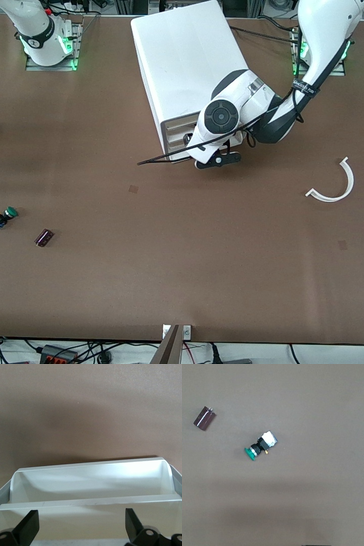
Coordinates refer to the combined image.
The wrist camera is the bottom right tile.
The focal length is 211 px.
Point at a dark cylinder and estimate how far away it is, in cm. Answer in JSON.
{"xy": [204, 418], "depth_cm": 50.1}
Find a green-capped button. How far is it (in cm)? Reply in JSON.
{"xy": [260, 446], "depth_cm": 51.0}
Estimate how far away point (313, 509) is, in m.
0.56
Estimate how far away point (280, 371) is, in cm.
51.0
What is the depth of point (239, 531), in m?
0.56
